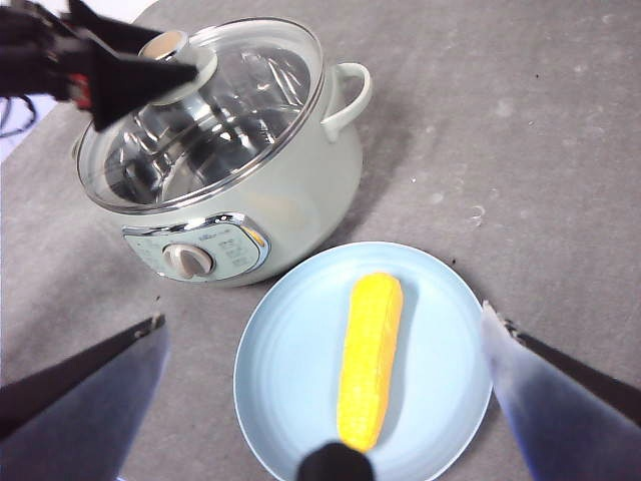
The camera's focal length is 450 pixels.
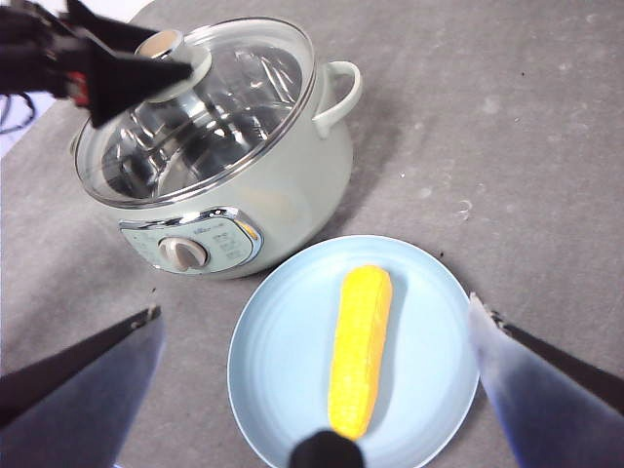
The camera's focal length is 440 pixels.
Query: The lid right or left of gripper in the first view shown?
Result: left
